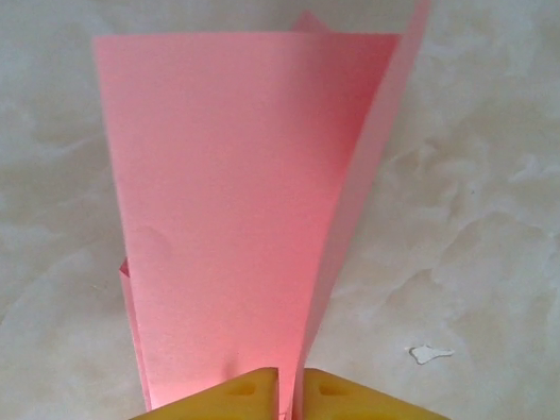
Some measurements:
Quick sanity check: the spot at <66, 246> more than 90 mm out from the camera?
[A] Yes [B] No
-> A
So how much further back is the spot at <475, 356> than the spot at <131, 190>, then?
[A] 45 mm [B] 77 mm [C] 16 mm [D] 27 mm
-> D
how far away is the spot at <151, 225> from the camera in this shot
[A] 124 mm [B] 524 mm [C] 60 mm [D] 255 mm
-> A
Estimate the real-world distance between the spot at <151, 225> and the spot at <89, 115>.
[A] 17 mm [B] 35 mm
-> B
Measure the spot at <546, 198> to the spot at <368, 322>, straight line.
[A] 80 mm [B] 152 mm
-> A
